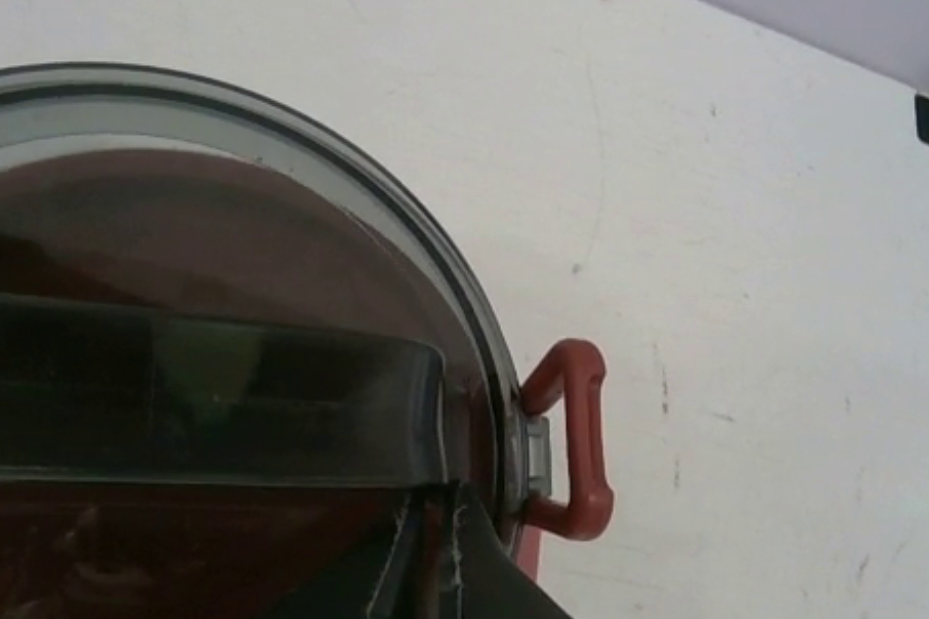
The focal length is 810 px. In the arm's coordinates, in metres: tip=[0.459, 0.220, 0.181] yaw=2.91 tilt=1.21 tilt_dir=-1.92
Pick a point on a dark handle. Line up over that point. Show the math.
Dark handle: pixel (571, 372)
Going straight down, the gripper lands at: (434, 503)
Error right in the image ≈ 0.020 m
Error up in the image ≈ 0.023 m
Image right, in the arm's axes = (cos(yaw), sin(yaw)) = (cos(2.91), sin(2.91)) = (-0.973, 0.230)
Image up, in the arm's axes = (-sin(yaw), cos(yaw)) = (-0.230, -0.973)
Move = error right × image right + error up × image up = 0.020 × (-0.973, 0.230) + 0.023 × (-0.230, -0.973) = (-0.025, -0.018) m
Goal = tip + move = (0.459, 0.220) + (-0.025, -0.018) = (0.434, 0.202) m
Distance to move = √((-0.025)² + (-0.018)²) = 0.031 m
Lined up before moving (within 0.02 m)? 0.031 ≥ 0.02, so no
